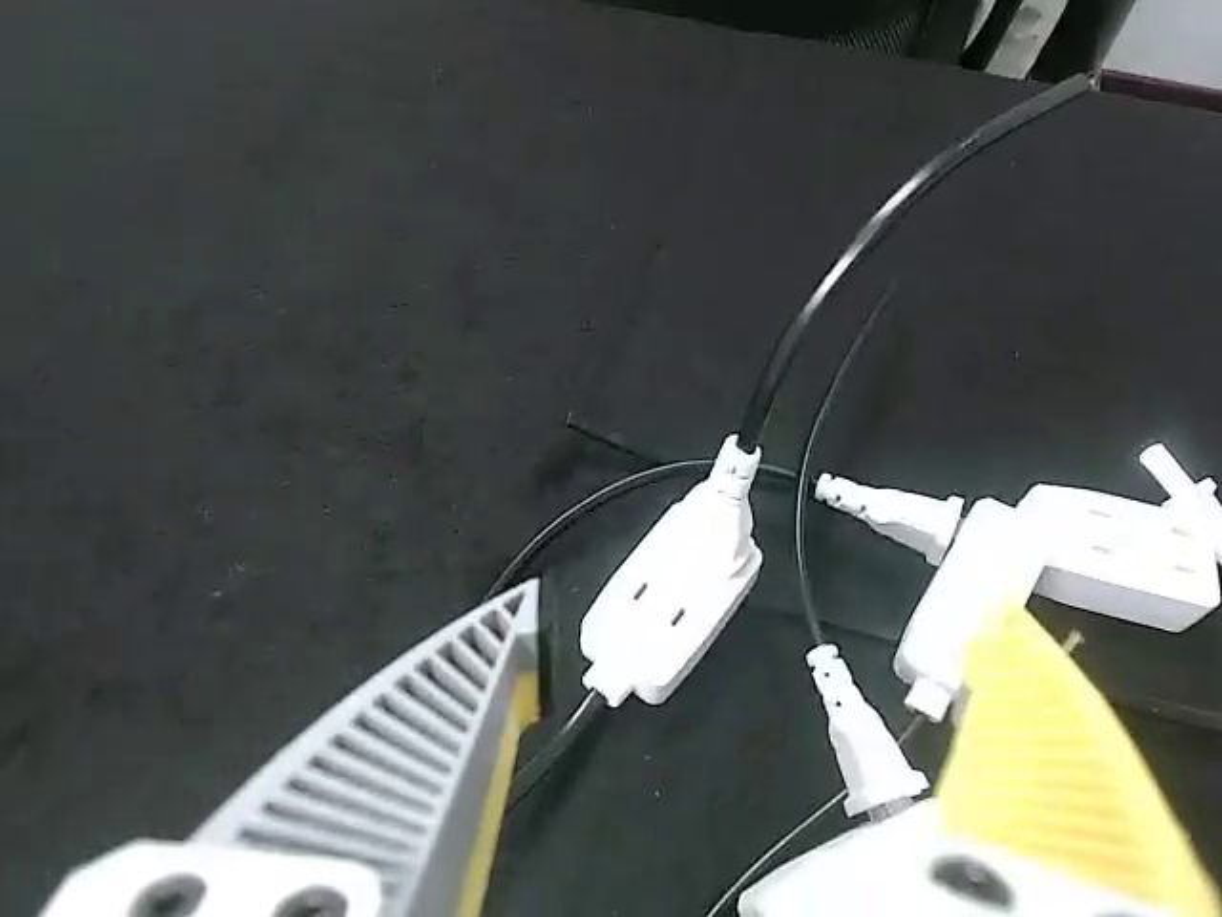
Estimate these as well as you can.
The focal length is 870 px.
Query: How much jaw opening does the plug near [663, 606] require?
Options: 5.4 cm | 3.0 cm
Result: 3.0 cm
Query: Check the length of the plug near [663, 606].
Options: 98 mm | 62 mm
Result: 62 mm
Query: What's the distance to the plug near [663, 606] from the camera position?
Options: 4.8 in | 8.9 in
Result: 8.9 in
